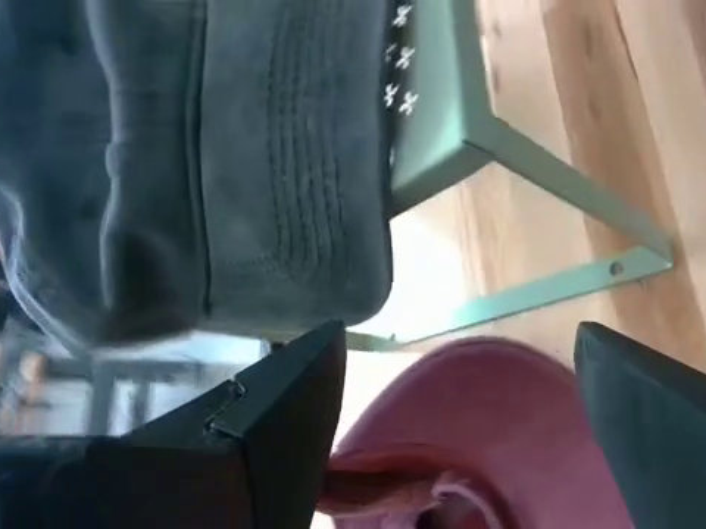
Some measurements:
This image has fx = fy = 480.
In the camera picture, the vertical way to aim at the maroon hat near x=458, y=432 is down.
Depth-wise, along the approach, the maroon hat near x=458, y=432 lies in front of the fingers by 4.5 in.
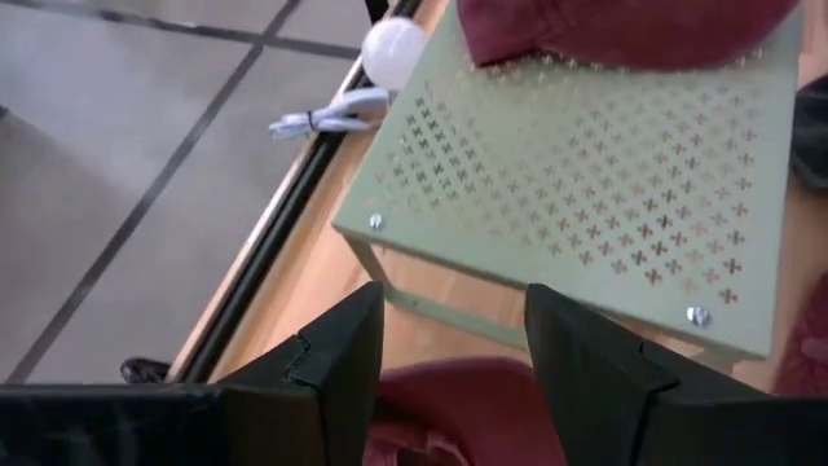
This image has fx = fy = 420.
In the camera picture, the vertical way to aim at the white bulb near x=393, y=48 is up.
Depth-wise, along the approach, the white bulb near x=393, y=48 lies in front of the fingers by 10.6 in.
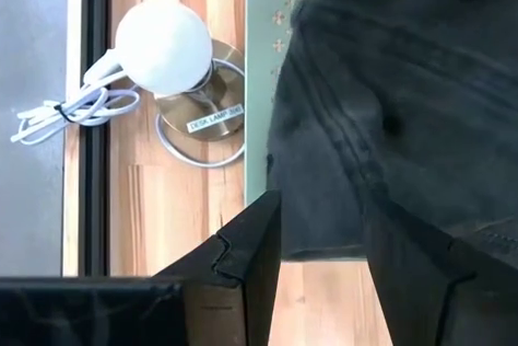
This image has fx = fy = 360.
In the camera picture, the vertical way to aim at the white desk lamp near x=167, y=50 is up.
Depth-wise, along the approach, the white desk lamp near x=167, y=50 lies in front of the fingers by 4.8 in.
